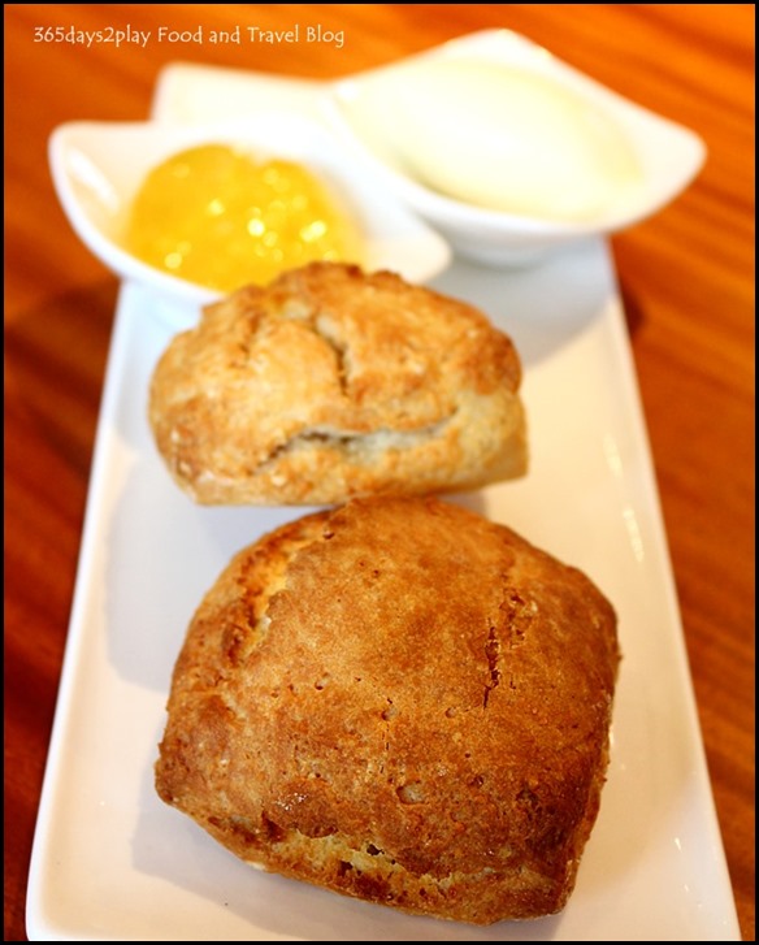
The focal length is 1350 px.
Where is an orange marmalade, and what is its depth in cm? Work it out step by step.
Location: (235, 217)
Opposite edges: (129, 215), (355, 225)
Apparent span = sqrt((355 - 129)**2 + (225 - 215)**2) = 226 px
Physical span ~ 4.5 cm
Depth = focal length * physical span / apparent span = 1350 * 4.5 / 226 = 26.9 cm
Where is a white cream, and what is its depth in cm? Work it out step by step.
Location: (504, 139)
Opposite edges: (369, 95), (640, 181)
Apparent span = sqrt((640 - 369)**2 + (181 - 95)**2) = 284 px
Physical span ~ 5.9 cm
Depth = focal length * physical span / apparent span = 1350 * 5.9 / 284 = 28.0 cm
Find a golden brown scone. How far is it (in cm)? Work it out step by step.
Location: (398, 711)
Opposite edges: (180, 657), (604, 762)
Apparent span = sqrt((604 - 180)**2 + (762 - 657)**2) = 437 px
Physical span ~ 6.7 cm
Depth = focal length * physical span / apparent span = 1350 * 6.7 / 437 = 20.7 cm
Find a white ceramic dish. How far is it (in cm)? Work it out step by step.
Location: (143, 147)
Opposite edges: (53, 170), (443, 241)
Apparent span = sqrt((443 - 53)**2 + (241 - 170)**2) = 396 px
Physical span ~ 8.1 cm
Depth = focal length * physical span / apparent span = 1350 * 8.1 / 396 = 27.6 cm
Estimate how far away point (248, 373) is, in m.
0.225
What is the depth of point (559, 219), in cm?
28.0
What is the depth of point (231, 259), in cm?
26.4
